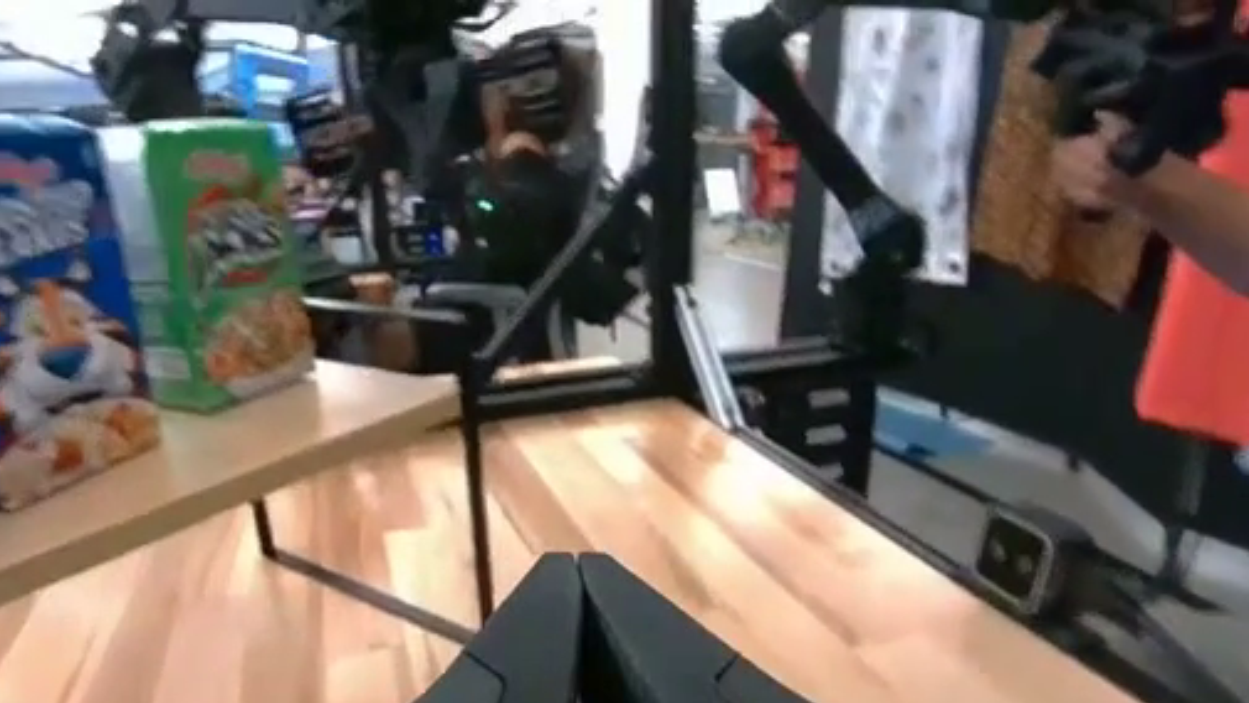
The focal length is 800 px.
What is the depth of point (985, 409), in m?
2.693
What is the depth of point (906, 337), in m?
0.862
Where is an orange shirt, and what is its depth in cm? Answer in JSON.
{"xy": [1215, 387], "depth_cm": 178.1}
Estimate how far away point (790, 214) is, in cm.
333.7
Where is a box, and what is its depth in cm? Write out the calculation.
Location: (226, 325)
Endpoints: (190, 122), (239, 400)
Size in pixels = sqrt((239 - 190)**2 + (400 - 122)**2) = 282 px
Physical size ~ 12.4 cm
Depth = focal length * physical size / size in pixels = 800 * 12.4 / 282 = 35.2 cm
